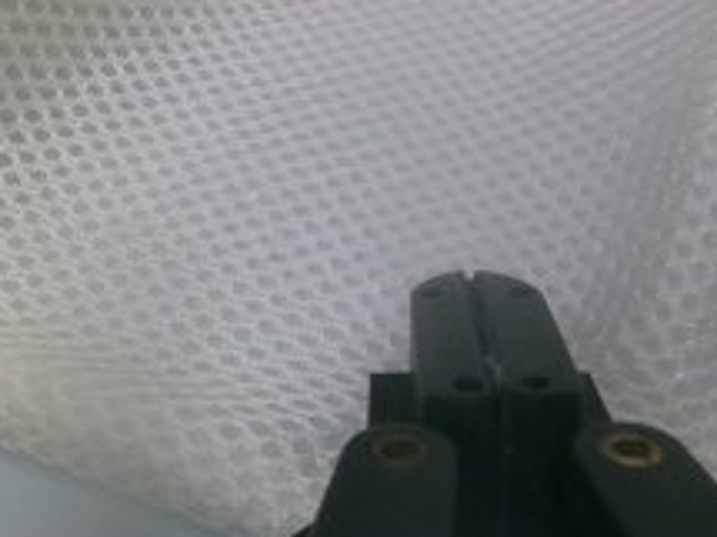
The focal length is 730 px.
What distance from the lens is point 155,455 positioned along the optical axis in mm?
92

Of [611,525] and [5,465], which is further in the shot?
[5,465]

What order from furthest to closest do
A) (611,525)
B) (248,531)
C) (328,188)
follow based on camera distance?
(328,188) > (248,531) > (611,525)

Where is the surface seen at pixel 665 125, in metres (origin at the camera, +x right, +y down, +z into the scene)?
(0.059, -0.027, 0.135)

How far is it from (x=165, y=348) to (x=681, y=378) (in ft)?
0.240

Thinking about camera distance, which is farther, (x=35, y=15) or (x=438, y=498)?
(x=35, y=15)

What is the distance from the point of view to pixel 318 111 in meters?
0.145

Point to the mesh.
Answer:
(201, 195)

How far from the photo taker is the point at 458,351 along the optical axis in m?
0.084

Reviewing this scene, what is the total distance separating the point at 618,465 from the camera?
6.5 centimetres

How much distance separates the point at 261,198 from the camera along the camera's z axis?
127 mm

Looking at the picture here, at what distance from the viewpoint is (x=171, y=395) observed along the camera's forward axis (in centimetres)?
9.7

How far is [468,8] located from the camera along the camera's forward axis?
0.163 meters

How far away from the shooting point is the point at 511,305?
9.4 centimetres

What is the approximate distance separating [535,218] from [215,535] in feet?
0.242

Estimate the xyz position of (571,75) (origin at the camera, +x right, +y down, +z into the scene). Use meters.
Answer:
(0.045, -0.040, 0.149)

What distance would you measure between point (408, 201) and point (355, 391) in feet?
0.141

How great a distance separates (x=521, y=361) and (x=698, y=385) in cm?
3.7
